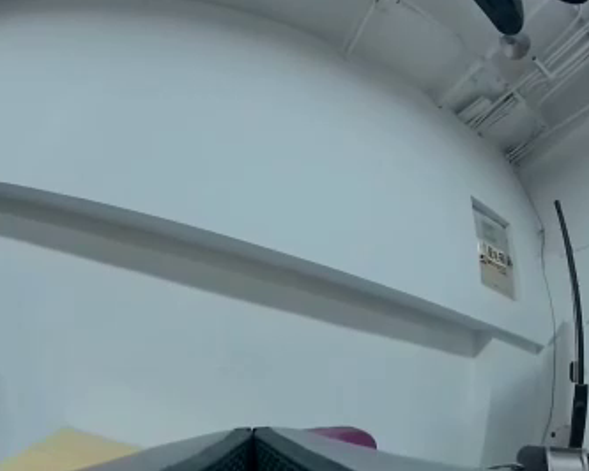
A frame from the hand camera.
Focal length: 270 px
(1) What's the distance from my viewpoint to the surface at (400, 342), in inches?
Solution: About 46.5 inches.
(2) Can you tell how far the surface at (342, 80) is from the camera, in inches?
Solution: Approximately 61.2 inches.
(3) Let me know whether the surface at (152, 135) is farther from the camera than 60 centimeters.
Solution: Yep
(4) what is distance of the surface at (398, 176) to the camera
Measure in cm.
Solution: That's 136.8 centimeters.
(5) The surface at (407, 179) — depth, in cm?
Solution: I'd say 138.8 centimeters.
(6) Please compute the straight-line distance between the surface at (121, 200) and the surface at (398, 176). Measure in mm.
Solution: I get 1244 millimeters.
